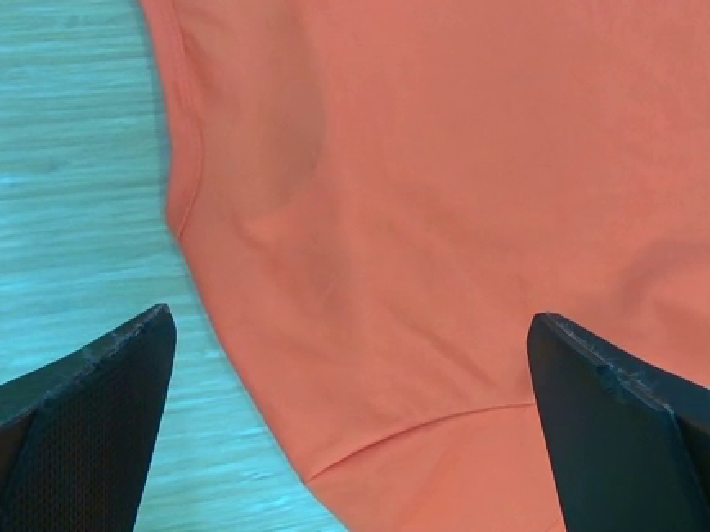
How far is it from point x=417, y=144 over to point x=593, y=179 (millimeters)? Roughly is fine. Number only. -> 104
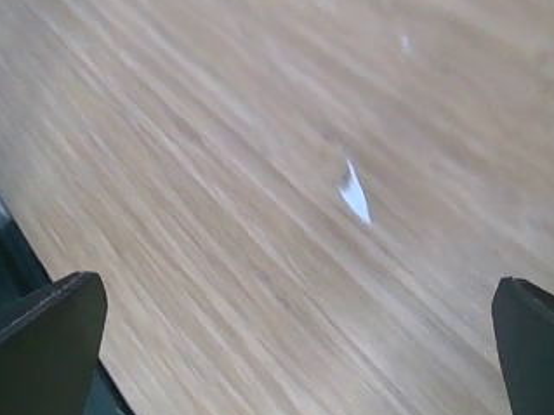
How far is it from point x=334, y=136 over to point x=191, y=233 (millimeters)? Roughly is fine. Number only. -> 82
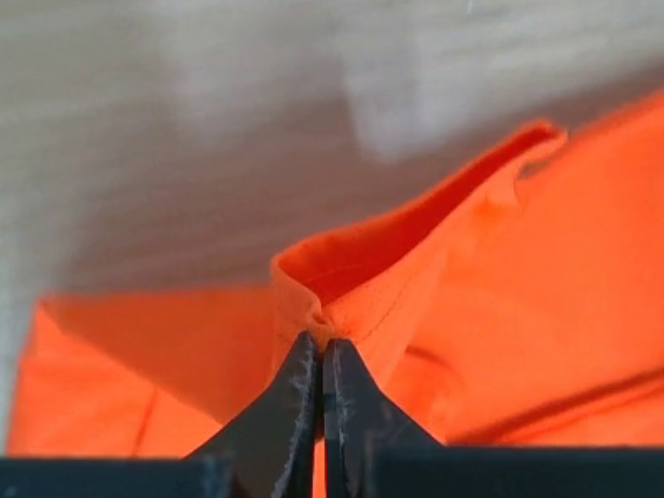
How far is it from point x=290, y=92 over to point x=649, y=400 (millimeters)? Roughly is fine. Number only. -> 272
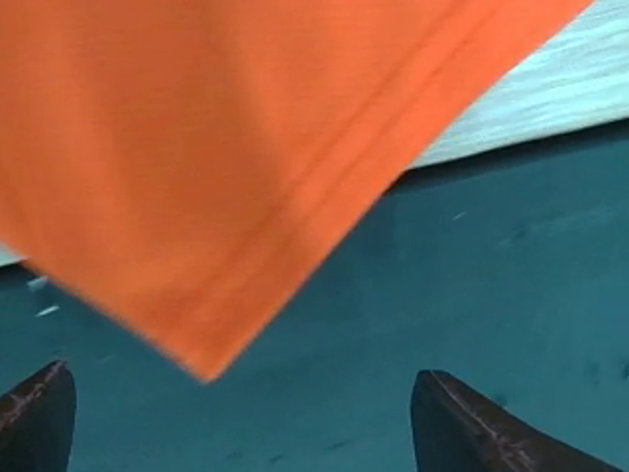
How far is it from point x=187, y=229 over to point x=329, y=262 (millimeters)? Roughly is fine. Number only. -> 30
